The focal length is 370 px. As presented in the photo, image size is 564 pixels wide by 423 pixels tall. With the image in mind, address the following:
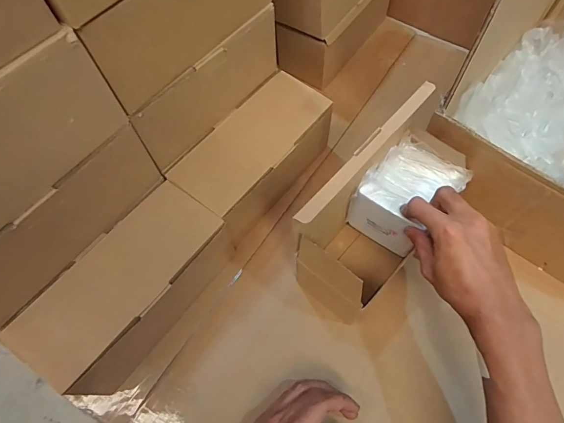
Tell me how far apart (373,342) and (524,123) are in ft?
1.055

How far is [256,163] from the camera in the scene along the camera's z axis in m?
0.438

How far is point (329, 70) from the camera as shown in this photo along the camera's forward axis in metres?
0.589

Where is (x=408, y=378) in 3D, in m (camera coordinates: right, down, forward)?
(0.148, 0.195, 0.419)

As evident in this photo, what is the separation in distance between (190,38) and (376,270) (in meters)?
0.333

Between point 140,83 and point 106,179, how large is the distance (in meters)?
0.095

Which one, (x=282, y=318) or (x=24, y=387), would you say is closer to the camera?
(x=282, y=318)

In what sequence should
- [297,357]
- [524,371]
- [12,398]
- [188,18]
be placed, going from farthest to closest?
1. [12,398]
2. [297,357]
3. [188,18]
4. [524,371]

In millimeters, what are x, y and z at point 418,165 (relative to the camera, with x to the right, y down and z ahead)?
(164, -55, 430)

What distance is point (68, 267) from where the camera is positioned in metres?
0.394

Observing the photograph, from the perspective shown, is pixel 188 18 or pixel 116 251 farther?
pixel 116 251

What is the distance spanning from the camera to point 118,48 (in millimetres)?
304

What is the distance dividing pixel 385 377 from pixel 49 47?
44.3 cm

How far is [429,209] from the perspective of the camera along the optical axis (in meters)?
0.331

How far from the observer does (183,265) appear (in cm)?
38.9

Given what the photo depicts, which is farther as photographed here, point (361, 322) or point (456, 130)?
point (361, 322)

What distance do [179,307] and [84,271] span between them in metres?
0.117

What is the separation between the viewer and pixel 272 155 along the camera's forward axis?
443mm

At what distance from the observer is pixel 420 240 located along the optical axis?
1.232ft

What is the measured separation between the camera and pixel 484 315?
298 mm

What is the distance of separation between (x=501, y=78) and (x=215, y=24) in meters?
0.357

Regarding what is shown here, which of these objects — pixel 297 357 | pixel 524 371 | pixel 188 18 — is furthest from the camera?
pixel 297 357

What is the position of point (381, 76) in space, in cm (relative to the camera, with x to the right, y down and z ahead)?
(17.3, -23.2, 62.2)
